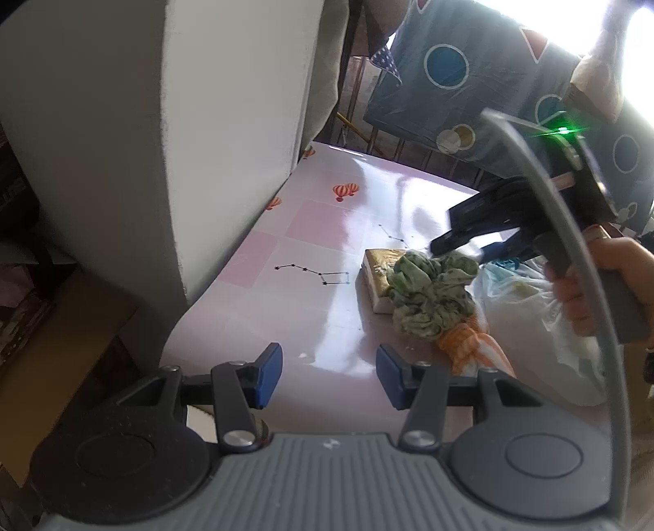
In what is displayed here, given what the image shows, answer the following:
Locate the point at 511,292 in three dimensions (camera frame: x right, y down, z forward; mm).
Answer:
(195, 16, 291)

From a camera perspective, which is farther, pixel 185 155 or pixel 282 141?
pixel 282 141

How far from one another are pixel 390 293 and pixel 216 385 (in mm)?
227

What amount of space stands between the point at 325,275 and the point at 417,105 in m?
1.282

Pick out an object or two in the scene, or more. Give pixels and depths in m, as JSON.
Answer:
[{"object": "carrot plush", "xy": [437, 302], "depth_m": 0.266}]

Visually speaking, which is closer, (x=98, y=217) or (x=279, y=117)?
(x=98, y=217)

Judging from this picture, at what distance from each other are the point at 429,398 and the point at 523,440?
30mm

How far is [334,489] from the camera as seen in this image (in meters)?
0.046

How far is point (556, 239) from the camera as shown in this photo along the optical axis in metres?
0.182

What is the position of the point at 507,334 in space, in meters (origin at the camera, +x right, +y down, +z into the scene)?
(0.182, 0.060, 0.276)

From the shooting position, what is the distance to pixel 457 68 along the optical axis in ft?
3.465

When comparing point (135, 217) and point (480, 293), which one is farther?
point (480, 293)

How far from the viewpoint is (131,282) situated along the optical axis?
0.291 meters

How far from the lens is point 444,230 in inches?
17.53

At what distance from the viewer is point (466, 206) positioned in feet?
0.764

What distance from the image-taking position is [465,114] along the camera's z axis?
118.9 cm

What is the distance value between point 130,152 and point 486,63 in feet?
4.817

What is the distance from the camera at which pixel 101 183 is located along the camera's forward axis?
19.9 centimetres
